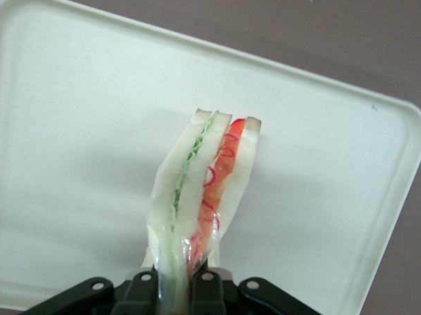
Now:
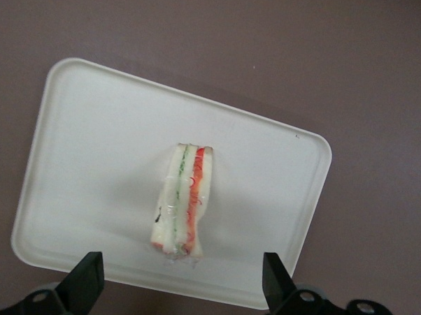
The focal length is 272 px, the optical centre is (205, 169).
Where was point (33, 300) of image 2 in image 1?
on the gripper
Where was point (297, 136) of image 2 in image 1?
[374, 107]
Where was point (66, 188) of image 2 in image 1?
[34, 194]
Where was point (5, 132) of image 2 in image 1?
out of view
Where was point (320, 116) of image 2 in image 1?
[412, 73]
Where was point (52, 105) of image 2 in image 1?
[1, 70]
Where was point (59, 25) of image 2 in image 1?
out of view
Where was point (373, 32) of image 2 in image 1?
out of view
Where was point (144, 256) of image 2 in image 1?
hidden
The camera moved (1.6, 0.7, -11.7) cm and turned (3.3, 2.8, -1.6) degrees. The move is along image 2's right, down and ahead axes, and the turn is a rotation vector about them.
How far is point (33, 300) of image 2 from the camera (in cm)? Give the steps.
In image 1: it moves with the camera, so can't triangulate
Depth by eye ≈ 10.1 cm
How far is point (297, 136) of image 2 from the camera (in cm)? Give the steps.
In image 1: (374, 107)
Lens distortion: small
Without the rotation = (374, 107) rotated by (-3.3, -2.8, 1.6) degrees = (356, 129)
Parallax in x = 356 − 297 = 59 px
Pixels from centre = 356 − 205 = 151 px
Depth = (focal length × move right − pixels from centre × move ahead) ÷ parallax = (272 × 1.6 − 151 × (-11.7)) ÷ 59 = (435.2 − (-1766.7)) ÷ 59 = 2201.9 ÷ 59 = 37.3 cm
